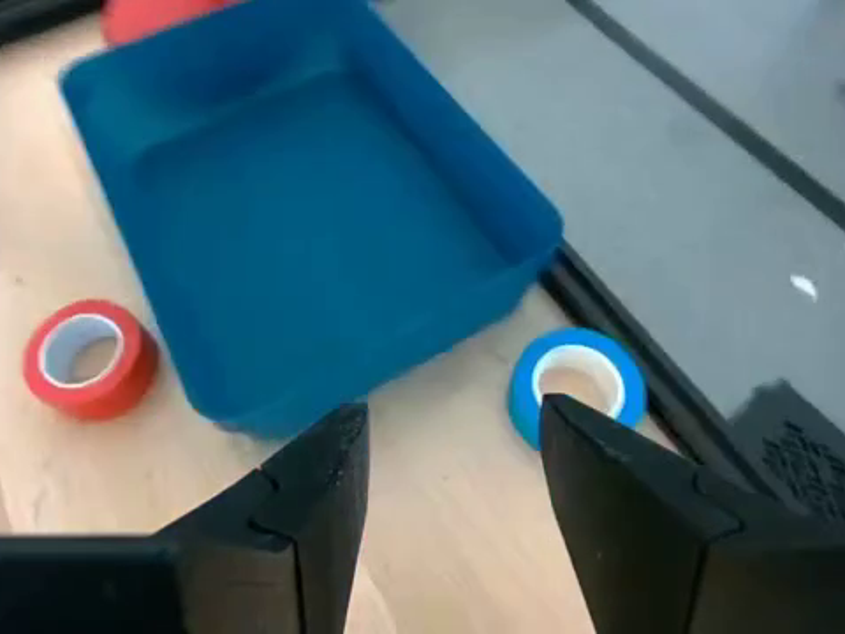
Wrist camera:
which direction does the red roll at (97, 398) need to be dragged to reach the blue tape roll at (558, 351), right or left?
Right.
Is 33 centimeters forward too short, in the sense that the gripper's fingertips would stop short of the red roll at (97, 398)? Reply YES or NO.
NO.
